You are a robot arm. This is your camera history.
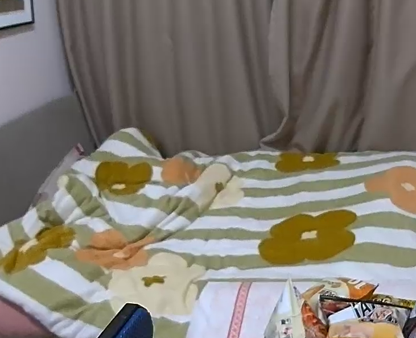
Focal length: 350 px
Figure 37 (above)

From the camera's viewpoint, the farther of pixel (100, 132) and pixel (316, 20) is pixel (100, 132).
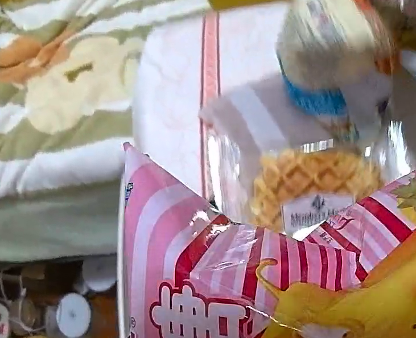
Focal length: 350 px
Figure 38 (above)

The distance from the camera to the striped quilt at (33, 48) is 0.75 m.
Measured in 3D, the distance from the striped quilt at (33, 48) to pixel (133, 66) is 0.34 m.
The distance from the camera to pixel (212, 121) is 0.29 m.
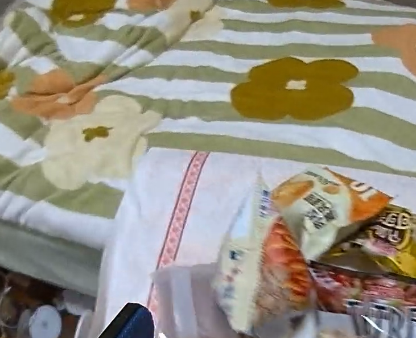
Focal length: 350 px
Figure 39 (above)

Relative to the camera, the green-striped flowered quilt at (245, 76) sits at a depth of 0.83 m.
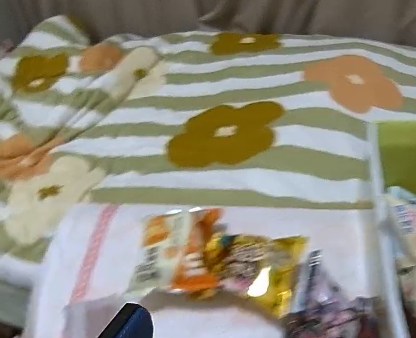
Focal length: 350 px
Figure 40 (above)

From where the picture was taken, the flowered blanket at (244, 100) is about 0.95 m away.
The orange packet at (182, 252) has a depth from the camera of 0.36 m.
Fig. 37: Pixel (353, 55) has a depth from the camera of 1.29 m.
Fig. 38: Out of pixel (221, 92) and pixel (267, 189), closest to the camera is pixel (267, 189).
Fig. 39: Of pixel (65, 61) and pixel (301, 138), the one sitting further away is pixel (65, 61).
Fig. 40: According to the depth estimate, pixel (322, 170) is 0.69 m from the camera.
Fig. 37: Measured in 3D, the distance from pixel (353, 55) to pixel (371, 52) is 0.09 m.
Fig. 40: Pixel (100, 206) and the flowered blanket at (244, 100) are 0.56 m apart.
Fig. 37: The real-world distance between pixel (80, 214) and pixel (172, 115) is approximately 0.68 m.
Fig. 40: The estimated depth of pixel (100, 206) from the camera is 0.51 m.
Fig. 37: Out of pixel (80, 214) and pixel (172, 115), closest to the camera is pixel (80, 214).
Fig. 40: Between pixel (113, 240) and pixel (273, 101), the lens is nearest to pixel (113, 240).
